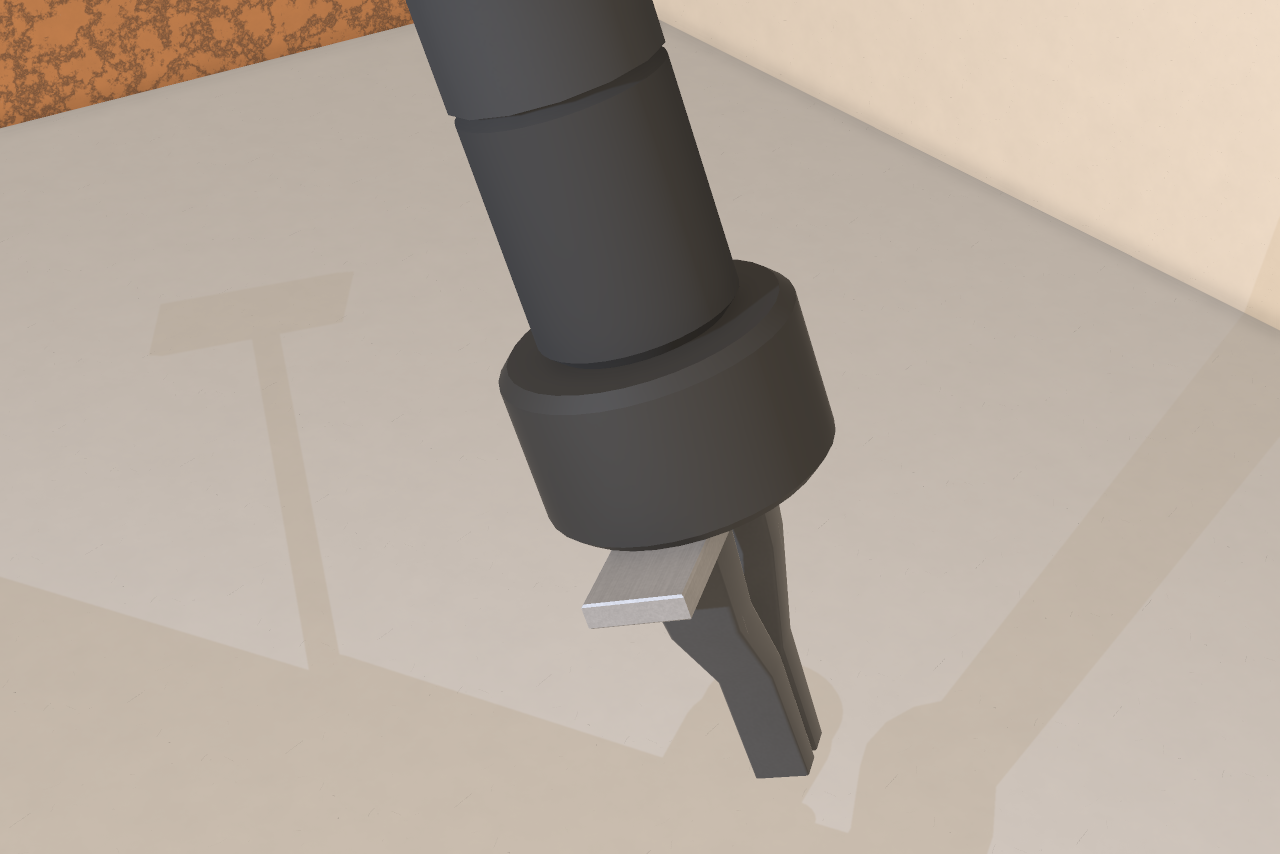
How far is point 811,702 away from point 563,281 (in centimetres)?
13.2

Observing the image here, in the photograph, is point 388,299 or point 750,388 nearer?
point 750,388

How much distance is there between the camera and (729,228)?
135.61 inches

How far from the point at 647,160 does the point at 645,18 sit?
0.027 m

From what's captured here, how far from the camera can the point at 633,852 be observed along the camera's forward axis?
215.0cm

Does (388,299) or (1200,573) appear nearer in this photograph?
(1200,573)

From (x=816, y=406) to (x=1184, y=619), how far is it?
2.268 metres

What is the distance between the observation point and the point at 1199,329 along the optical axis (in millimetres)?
3164

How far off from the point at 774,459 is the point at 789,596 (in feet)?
7.199

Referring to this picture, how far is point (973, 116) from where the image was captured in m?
3.585

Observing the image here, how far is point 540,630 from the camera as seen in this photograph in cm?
247.8

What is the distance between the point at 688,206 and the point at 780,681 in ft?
0.385

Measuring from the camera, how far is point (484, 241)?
338.7cm

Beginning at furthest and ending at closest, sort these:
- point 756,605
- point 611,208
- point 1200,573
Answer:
1. point 1200,573
2. point 756,605
3. point 611,208

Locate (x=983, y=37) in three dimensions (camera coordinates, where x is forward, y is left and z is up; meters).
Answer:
(3.494, -0.654, 0.742)

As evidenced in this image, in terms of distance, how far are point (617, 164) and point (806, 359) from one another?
0.199ft

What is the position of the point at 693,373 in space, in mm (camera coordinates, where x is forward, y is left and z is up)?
(359, -10, 10)

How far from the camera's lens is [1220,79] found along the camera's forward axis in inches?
121.69

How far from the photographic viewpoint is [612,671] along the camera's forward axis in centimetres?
241.1

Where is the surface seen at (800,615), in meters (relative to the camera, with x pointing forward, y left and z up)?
(2.512, -0.220, -0.258)

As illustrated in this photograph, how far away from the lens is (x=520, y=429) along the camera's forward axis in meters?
0.380

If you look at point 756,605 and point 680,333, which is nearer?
point 680,333

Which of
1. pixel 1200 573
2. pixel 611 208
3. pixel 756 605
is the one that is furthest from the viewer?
pixel 1200 573
